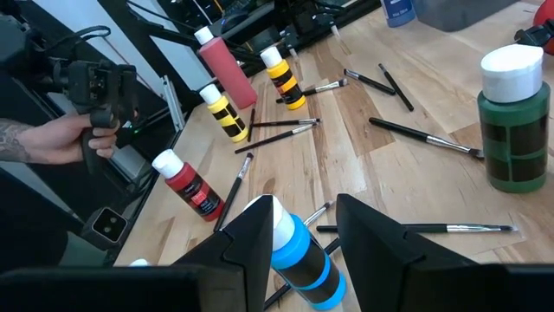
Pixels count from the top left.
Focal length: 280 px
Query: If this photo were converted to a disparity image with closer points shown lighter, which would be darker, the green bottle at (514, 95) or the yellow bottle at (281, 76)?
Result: the yellow bottle
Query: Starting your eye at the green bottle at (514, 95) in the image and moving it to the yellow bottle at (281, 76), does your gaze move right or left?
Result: left
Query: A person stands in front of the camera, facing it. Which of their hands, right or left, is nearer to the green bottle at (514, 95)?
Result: left
